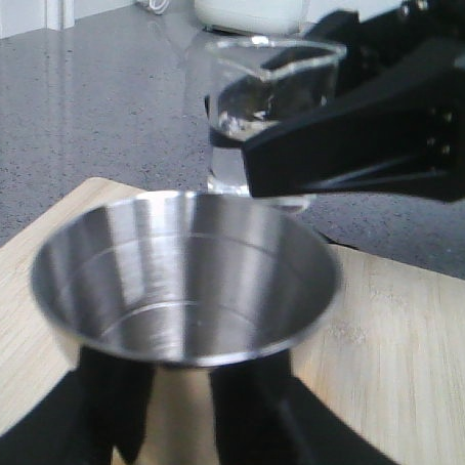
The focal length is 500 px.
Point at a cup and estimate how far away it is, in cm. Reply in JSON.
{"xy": [176, 296], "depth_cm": 10.1}
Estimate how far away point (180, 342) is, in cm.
10.1
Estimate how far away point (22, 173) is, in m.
0.391
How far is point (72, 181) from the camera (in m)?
0.391
